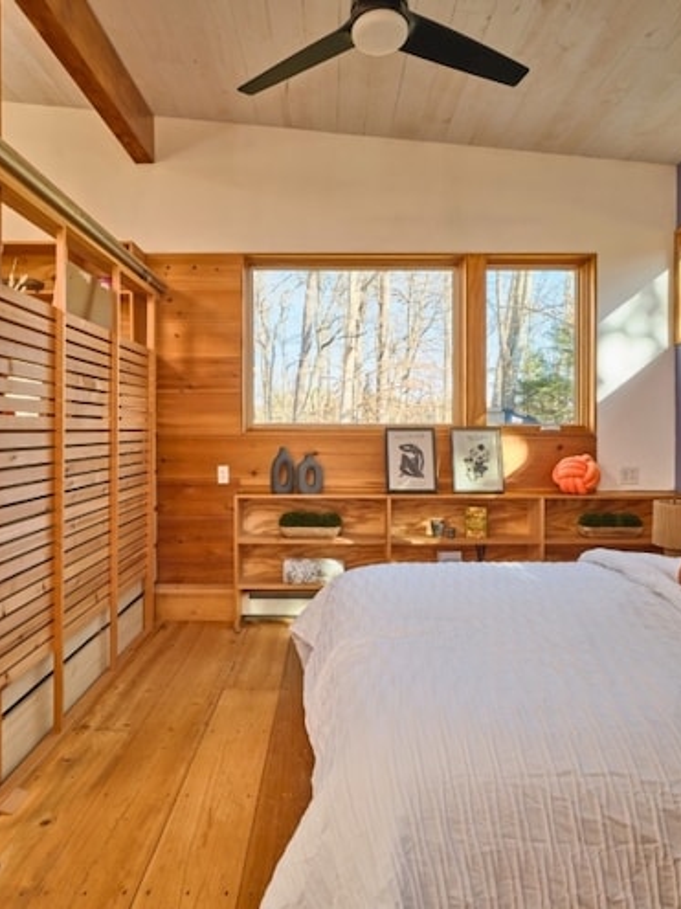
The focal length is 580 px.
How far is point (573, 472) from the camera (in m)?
3.486
